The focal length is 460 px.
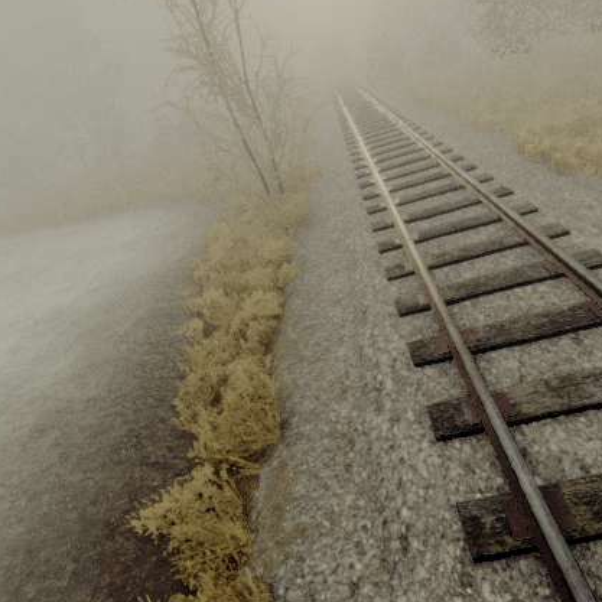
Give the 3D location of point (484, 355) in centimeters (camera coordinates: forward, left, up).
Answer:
(461, -182, -52)

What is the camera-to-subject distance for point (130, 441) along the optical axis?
647 cm

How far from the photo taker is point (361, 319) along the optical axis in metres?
6.08

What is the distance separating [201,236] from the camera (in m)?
14.2

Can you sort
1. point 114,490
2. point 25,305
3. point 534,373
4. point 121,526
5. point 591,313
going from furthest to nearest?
point 25,305
point 114,490
point 121,526
point 591,313
point 534,373

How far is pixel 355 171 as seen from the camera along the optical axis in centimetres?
1249

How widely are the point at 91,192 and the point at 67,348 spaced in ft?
73.6

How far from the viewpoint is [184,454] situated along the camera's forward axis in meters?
5.89

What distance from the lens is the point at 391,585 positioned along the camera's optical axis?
128 inches

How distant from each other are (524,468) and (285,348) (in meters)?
3.60

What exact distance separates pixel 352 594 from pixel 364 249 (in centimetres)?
537

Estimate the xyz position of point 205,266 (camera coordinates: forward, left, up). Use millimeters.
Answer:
(10962, 2248, 870)

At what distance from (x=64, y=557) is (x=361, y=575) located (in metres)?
3.48

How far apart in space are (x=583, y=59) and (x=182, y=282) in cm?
1784

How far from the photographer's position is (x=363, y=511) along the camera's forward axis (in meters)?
3.78

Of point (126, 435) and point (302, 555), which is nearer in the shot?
point (302, 555)

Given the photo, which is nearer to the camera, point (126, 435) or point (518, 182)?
point (126, 435)

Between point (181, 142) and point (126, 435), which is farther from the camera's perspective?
point (181, 142)

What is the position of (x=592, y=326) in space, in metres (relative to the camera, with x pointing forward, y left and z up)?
(4.46, -2.82, -0.23)

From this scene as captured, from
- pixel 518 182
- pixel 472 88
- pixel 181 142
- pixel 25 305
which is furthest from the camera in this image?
pixel 181 142
